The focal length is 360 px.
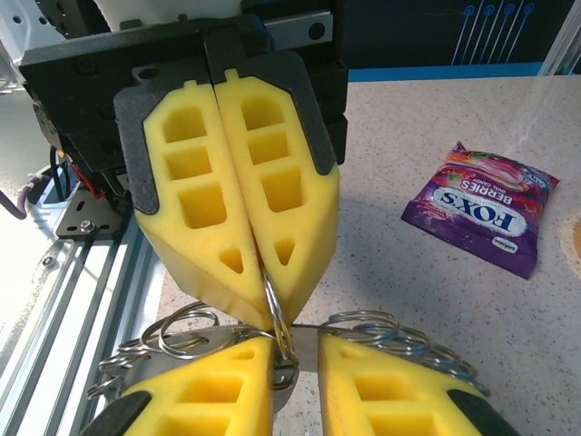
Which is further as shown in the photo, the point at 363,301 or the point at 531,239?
the point at 531,239

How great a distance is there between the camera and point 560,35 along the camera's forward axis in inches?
26.01

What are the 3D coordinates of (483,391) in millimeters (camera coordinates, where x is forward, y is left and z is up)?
(272, -148, -131)

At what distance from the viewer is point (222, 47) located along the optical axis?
0.337 feet

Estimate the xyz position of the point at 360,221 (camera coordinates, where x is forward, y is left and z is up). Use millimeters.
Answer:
(401, -78, 1)

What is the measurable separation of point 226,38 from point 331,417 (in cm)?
10.2

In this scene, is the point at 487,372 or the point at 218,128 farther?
the point at 487,372

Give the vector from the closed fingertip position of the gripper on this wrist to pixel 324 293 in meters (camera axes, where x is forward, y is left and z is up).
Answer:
(0.245, -0.030, -0.034)

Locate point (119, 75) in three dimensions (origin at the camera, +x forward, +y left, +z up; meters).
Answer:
(0.107, 0.052, 0.044)

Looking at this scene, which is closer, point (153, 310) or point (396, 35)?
point (153, 310)

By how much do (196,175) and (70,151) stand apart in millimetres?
340

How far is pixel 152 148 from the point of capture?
3.54 inches

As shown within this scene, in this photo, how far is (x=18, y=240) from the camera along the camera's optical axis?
0.382 m

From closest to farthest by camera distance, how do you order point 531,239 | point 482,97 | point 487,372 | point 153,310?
1. point 487,372
2. point 153,310
3. point 531,239
4. point 482,97

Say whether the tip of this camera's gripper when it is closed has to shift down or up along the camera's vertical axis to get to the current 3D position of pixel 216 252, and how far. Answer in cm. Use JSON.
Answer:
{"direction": "up", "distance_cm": 2.7}

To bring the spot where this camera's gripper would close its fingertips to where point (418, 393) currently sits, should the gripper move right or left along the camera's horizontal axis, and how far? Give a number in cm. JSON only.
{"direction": "right", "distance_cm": 2.2}

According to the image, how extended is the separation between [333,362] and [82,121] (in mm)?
106

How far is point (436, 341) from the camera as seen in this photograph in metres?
0.304

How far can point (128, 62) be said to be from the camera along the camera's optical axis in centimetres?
10.5

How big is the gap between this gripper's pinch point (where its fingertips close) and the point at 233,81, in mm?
76

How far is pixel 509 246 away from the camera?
1.163ft

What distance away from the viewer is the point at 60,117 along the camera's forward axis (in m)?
0.110

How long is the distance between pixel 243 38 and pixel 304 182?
0.051 m

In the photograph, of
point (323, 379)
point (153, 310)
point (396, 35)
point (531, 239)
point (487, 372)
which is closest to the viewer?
point (323, 379)

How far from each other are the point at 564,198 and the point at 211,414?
0.506 m

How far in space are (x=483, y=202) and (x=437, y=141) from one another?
156 millimetres

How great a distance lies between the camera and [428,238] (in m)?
0.384
